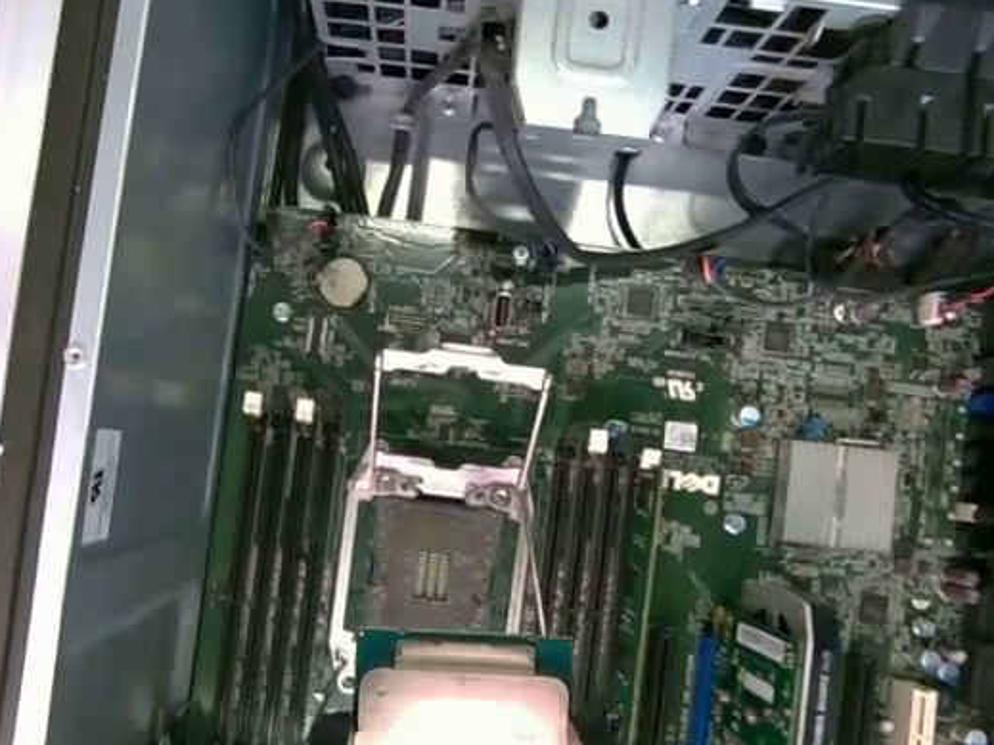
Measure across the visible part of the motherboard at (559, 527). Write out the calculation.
Physical span ~ 30.6 cm
Endpoints: (214, 487), (970, 576)
Span in pixels = sqrt((970 - 214)**2 + (576 - 487)**2) = 761 px
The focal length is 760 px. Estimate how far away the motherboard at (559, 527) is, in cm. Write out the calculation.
Distance = focal length * physical span / span in pixels = 760 * 30.6 / 761 = 30.6 cm
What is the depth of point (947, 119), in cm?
24.0
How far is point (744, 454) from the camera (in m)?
0.311
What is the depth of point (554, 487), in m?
0.307
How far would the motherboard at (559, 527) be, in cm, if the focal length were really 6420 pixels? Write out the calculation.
Distance = focal length * physical span / span in pixels = 6420 * 30.6 / 761 = 258.1 cm
